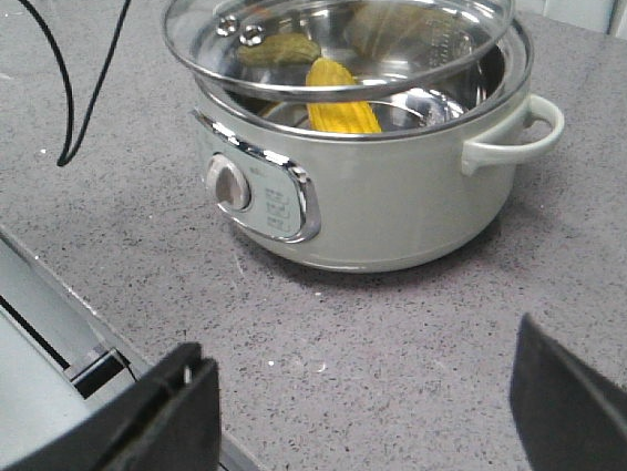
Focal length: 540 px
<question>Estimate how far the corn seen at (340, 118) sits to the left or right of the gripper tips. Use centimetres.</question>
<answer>left 1.3</answer>
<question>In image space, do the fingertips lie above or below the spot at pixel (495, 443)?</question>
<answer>above</answer>
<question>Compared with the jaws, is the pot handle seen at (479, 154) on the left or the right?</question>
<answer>right</answer>
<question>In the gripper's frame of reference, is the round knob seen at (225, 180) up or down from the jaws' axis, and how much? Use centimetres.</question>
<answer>down 2.4</answer>
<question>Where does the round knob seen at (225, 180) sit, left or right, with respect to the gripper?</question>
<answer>left</answer>
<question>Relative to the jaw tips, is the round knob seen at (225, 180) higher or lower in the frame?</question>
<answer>higher</answer>
